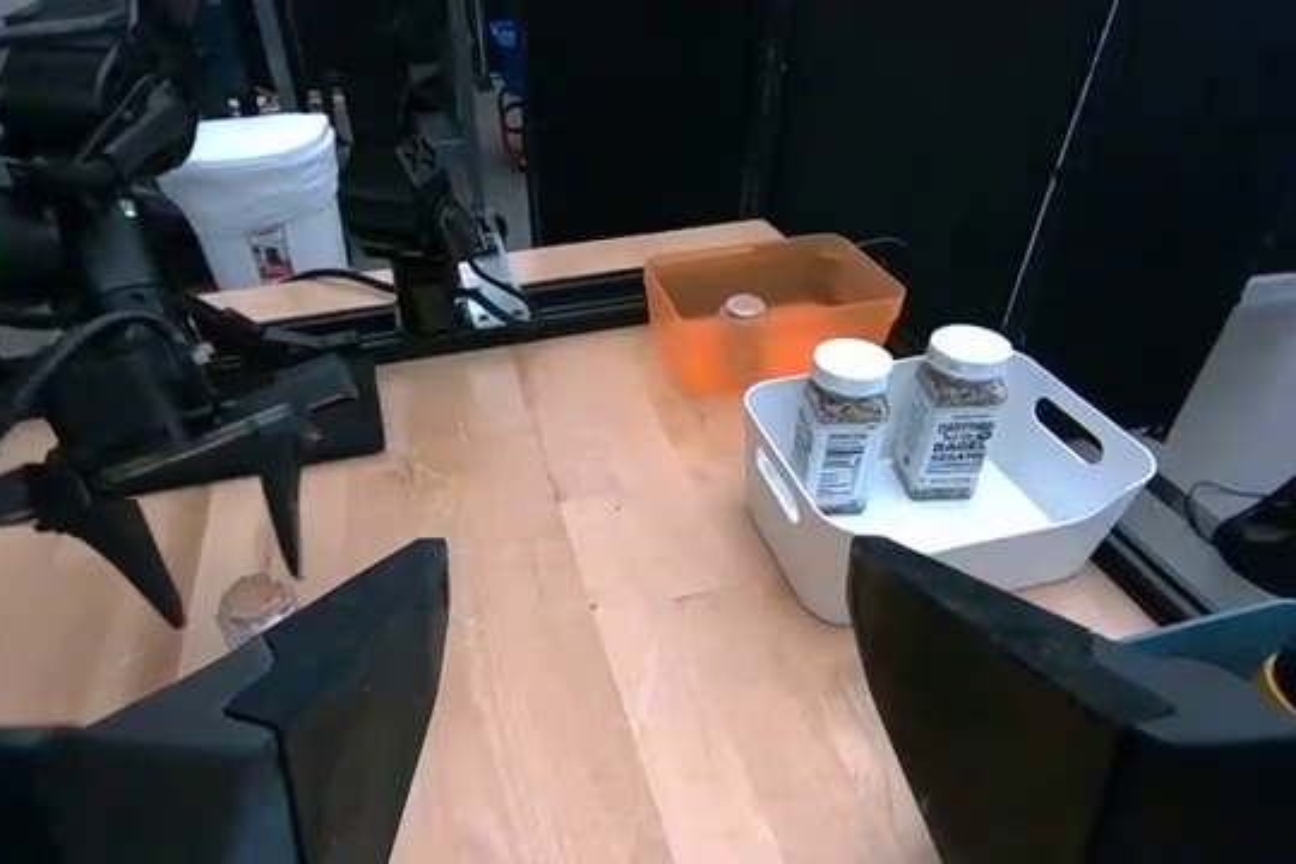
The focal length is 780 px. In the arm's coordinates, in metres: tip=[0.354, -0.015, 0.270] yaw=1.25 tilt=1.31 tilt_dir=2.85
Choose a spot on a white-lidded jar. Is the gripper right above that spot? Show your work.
White-lidded jar: at (841, 421)
Going straight down, the gripper lands: below the image
Error right in the image ≈ 0.129 m
Error up in the image ≈ 0.297 m
Image right, in the arm's axes = (cos(yaw), sin(yaw)) = (cos(1.25), sin(1.25)) = (0.315, 0.949)
Image up, in the arm's axes = (-sin(yaw), cos(yaw)) = (-0.949, 0.315)
Move = error right × image right + error up × image up = 0.129 × (0.315, 0.949) + 0.297 × (-0.949, 0.315) = (-0.241, 0.216) m
New position = tip + move = (0.354, -0.015) + (-0.241, 0.216) = (0.113, 0.201) m
Length of the move = √((-0.241)² + 0.216²) = 0.324 m
Lined up (within 0.02 m)? 0.324 ≥ 0.02, so no
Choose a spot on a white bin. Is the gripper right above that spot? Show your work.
White bin: at (1016, 536)
Going straight down, the gripper lands: below the image
Error right in the image ≈ 0.207 m
Error up in the image ≈ 0.228 m
Image right, in the arm's axes = (cos(yaw), sin(yaw)) = (cos(1.25), sin(1.25)) = (0.315, 0.949)
Image up, in the arm's axes = (-sin(yaw), cos(yaw)) = (-0.949, 0.315)
Move = error right × image right + error up × image up = 0.207 × (0.315, 0.949) + 0.228 × (-0.949, 0.315) = (-0.151, 0.268) m
New position = tip + move = (0.354, -0.015) + (-0.151, 0.268) = (0.203, 0.253) m
Length of the move = √((-0.151)² + 0.268²) = 0.308 m
Lined up (within 0.02 m)? 0.308 ≥ 0.02, so no
